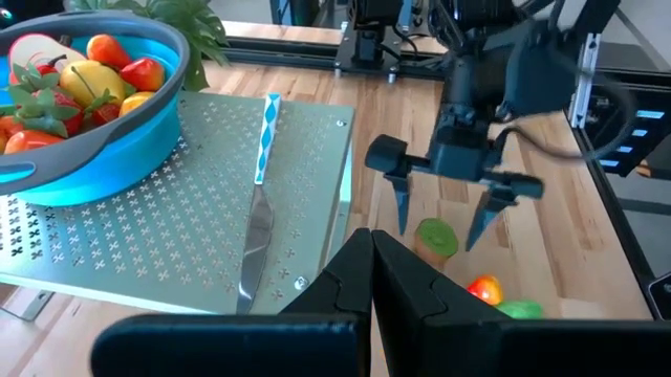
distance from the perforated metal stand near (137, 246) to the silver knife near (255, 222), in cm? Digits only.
8.4

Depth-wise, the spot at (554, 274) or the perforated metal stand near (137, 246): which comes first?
perforated metal stand near (137, 246)

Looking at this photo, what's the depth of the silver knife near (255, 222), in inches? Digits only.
9.9

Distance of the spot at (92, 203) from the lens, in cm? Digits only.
26.8

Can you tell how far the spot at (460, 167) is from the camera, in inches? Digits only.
12.3

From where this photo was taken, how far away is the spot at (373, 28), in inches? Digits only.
24.7

